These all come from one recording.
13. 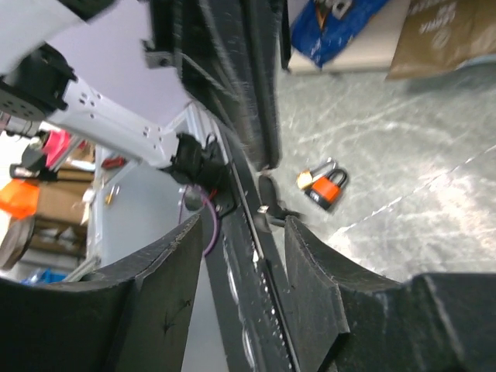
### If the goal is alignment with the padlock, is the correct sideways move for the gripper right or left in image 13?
Right

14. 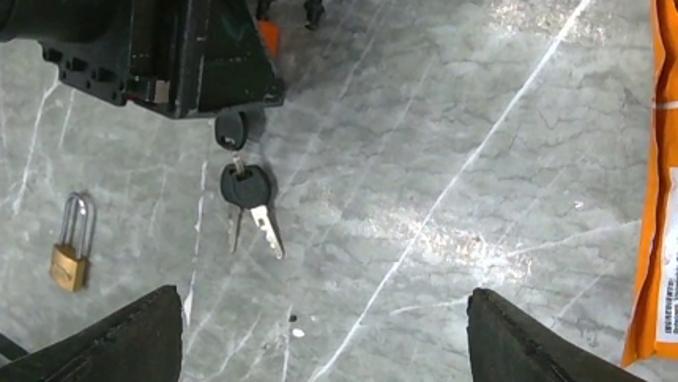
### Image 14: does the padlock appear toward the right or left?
Left

